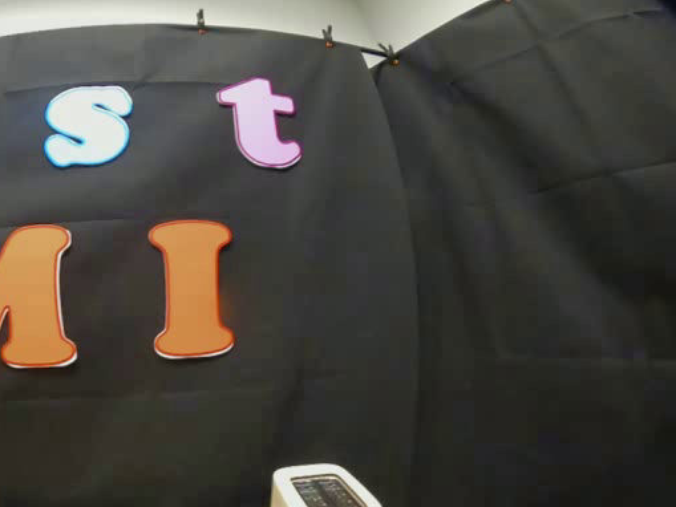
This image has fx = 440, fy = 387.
What's the depth to pixel (272, 40)? -> The camera is 112.4 centimetres from pixel (272, 40).
What's the depth to pixel (510, 286)? -> The camera is 88.2 centimetres from pixel (510, 286).
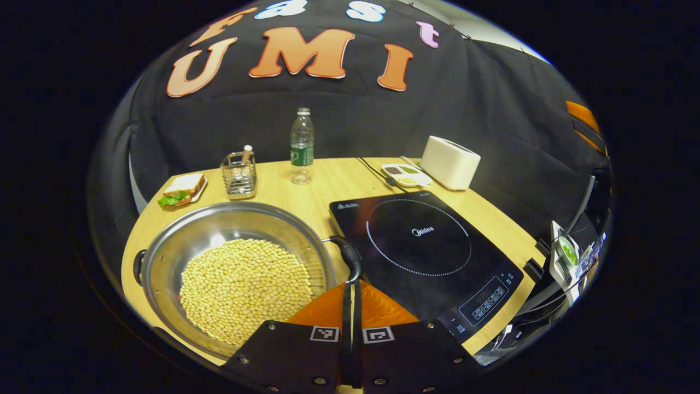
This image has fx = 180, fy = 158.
What's the depth to the white toaster near (449, 161)? -> The camera is 49.9 centimetres from the white toaster near (449, 161).
What's the depth to the divided dish near (406, 172)? -> The camera is 56.1 centimetres from the divided dish near (406, 172).
